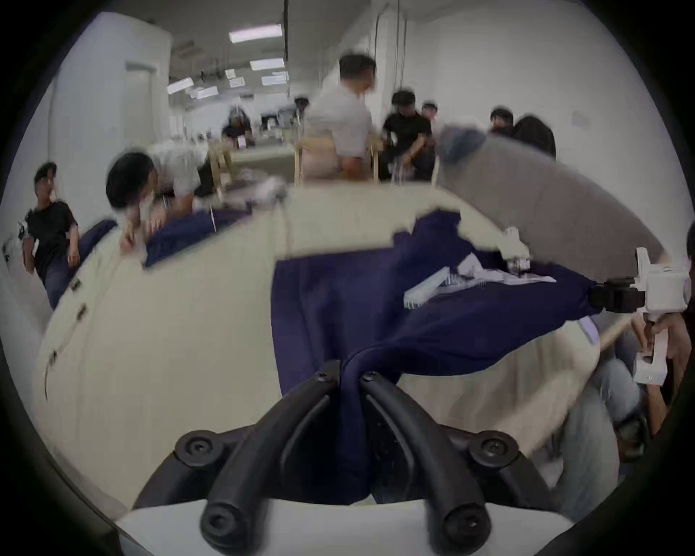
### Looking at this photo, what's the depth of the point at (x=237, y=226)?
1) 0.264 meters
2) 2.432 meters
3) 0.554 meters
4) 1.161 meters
3) 0.554 meters

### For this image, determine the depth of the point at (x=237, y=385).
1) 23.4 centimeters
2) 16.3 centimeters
1) 23.4 centimeters

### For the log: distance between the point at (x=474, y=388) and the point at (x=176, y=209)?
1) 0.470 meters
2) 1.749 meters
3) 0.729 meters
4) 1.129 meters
4) 1.129 meters

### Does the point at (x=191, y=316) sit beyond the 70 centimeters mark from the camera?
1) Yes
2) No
2) No

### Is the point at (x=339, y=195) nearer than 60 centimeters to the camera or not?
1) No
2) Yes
1) No

